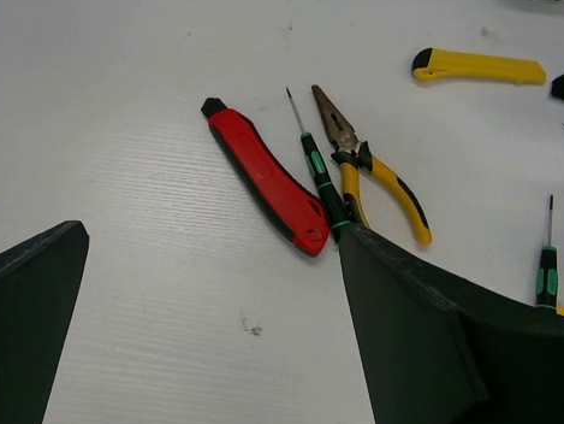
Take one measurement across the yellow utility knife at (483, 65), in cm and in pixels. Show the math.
Actual span ≈ 12.3 cm
Edges: (411, 64), (541, 67)
Span in the image = √((541 - 411)² + (67 - 64)²) = 130 px
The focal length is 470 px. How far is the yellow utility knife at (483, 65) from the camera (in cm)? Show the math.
Distance = focal length × actual span / span in the image = 470 × 12.3 / 130 = 44.5 cm
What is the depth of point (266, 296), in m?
0.357
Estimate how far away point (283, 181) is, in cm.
36.1
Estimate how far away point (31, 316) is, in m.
0.111
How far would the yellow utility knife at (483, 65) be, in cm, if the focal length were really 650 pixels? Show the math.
Distance = focal length × actual span / span in the image = 650 × 12.3 / 130 = 61.5 cm
